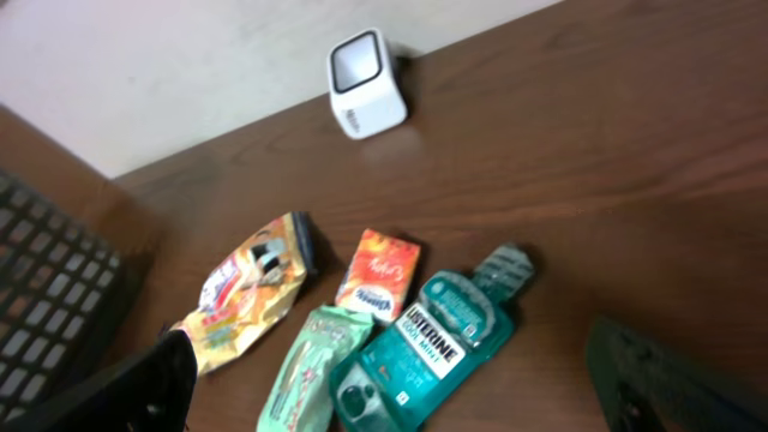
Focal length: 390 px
Query: If a card slides sideways across the lens and the packet at 252,286 is still visible after the blue Listerine bottle at 393,382 is hidden, which side did the card come from, right or left?
a. right
b. left
Result: a
Query: For a vector drawn from the packet at 252,286 to the orange snack pack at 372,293 in image coordinates, does its horizontal component point left or right?
a. right
b. left
Result: a
